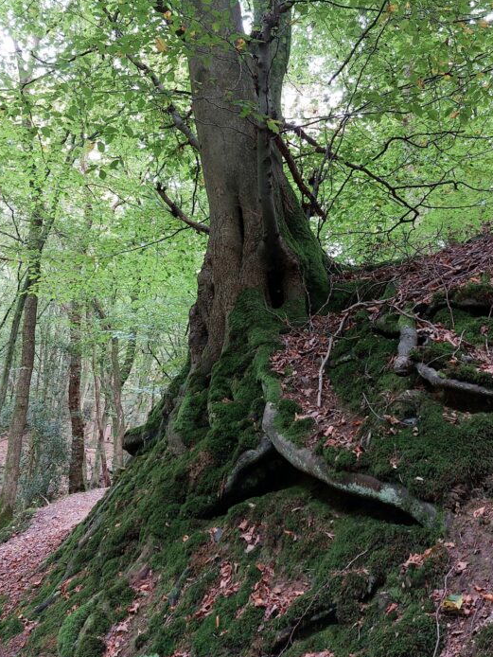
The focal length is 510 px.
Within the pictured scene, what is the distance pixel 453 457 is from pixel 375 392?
104cm

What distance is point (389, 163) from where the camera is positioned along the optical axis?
856 centimetres

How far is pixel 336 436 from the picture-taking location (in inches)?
161

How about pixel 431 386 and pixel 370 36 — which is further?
pixel 370 36

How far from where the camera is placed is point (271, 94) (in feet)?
21.8

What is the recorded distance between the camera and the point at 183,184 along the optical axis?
41.3 feet

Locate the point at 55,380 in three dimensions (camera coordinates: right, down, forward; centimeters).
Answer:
(-975, 256, 2626)

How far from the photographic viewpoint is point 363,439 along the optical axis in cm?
386

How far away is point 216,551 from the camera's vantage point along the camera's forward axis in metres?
4.44

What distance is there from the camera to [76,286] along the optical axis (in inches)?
446

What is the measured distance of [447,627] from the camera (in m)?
2.66

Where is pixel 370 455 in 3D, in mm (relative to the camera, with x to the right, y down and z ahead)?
(870, 880, 3671)

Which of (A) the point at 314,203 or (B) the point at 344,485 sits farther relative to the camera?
(A) the point at 314,203

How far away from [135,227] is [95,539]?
555cm

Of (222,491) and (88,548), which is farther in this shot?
(88,548)

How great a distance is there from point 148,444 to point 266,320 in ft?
8.02

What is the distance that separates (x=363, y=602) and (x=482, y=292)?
2538 mm

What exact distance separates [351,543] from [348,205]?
5538 mm

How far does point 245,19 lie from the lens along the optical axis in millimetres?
7365

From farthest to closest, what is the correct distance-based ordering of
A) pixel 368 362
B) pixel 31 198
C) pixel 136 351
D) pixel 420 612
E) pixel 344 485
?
pixel 136 351, pixel 31 198, pixel 368 362, pixel 344 485, pixel 420 612

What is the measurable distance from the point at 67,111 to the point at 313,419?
13.5 feet

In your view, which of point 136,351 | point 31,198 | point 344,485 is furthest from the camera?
point 136,351

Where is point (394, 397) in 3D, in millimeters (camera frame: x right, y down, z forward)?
(1153, 523, 4047)
